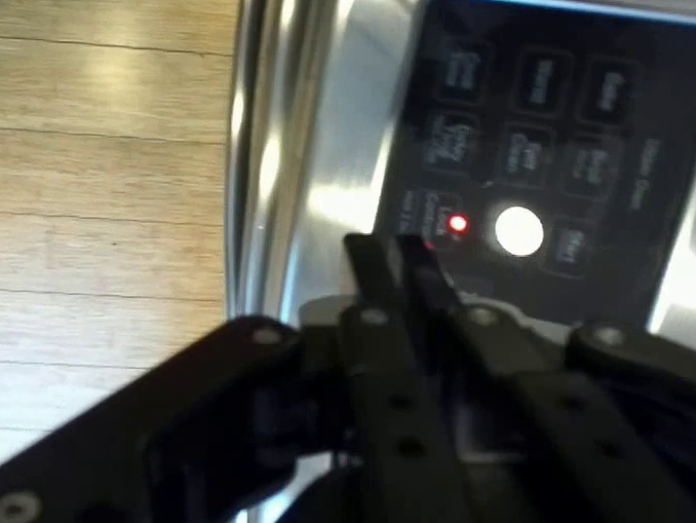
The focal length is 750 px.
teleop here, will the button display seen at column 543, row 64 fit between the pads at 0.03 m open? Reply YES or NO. YES.
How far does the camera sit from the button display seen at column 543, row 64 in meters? Roughly 0.227 m.
